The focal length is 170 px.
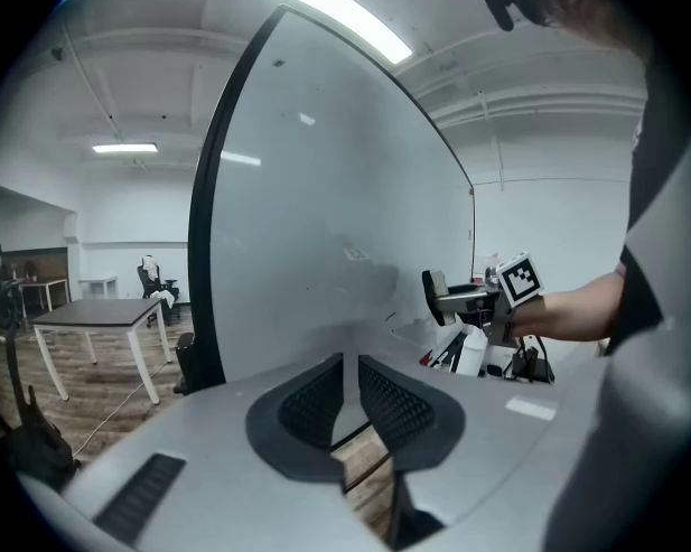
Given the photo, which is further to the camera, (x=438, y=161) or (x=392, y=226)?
(x=438, y=161)

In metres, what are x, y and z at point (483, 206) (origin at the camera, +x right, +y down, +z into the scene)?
(1.578, -0.789, 1.530)

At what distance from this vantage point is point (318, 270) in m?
0.221

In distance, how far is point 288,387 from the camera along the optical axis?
0.067 metres

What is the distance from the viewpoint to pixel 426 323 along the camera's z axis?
0.485 metres

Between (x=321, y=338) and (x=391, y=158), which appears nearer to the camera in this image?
(x=321, y=338)

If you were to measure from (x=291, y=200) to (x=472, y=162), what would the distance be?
2.504 m

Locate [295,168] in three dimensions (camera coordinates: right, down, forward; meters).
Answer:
(-0.062, -0.131, 0.180)

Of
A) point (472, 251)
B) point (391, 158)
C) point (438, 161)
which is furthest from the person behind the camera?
point (472, 251)

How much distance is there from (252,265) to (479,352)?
6.593 ft

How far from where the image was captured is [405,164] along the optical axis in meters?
0.333

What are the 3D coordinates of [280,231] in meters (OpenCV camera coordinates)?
(-0.074, -0.051, 0.181)

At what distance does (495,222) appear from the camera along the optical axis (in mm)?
1440

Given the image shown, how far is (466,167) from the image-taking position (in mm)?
1617

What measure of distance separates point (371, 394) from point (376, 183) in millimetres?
305

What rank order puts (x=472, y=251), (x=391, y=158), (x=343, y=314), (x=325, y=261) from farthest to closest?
(x=472, y=251), (x=391, y=158), (x=343, y=314), (x=325, y=261)

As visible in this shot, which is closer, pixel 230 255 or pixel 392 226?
pixel 230 255

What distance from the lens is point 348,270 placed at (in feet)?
0.837

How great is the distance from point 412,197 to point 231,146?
1.200 feet

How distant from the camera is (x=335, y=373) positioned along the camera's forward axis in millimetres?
96

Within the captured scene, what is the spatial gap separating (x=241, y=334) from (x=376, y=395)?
0.153 metres

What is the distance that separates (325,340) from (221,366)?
0.140 meters

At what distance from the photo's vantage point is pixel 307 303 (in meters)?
0.215
